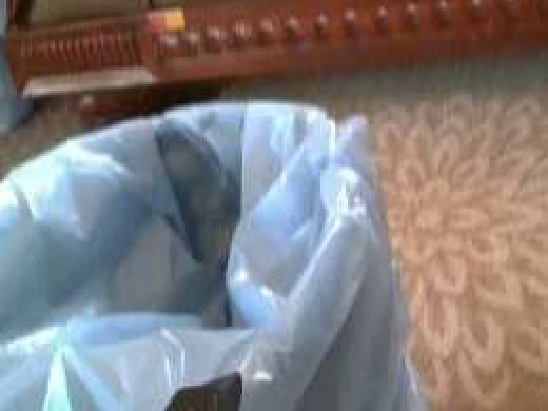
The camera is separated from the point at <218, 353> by 25.9cm.
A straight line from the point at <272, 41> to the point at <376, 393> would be 66.0cm long.
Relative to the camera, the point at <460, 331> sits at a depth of 63.4cm.
